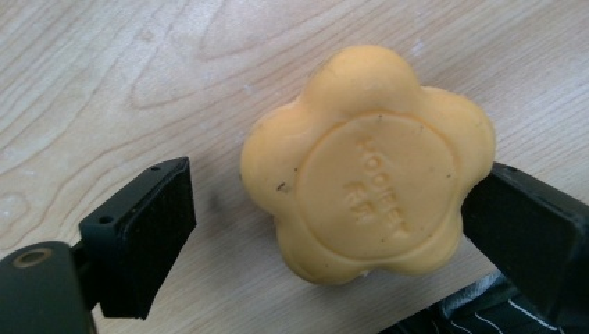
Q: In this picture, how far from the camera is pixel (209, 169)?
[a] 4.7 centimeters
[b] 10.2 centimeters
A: [b] 10.2 centimeters
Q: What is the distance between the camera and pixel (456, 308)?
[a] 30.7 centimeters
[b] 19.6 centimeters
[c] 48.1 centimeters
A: [b] 19.6 centimeters
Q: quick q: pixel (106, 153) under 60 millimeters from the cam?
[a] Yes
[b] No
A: [b] No
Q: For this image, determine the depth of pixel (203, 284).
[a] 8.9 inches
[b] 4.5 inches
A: [b] 4.5 inches
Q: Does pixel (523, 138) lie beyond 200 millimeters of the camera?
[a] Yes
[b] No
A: [b] No
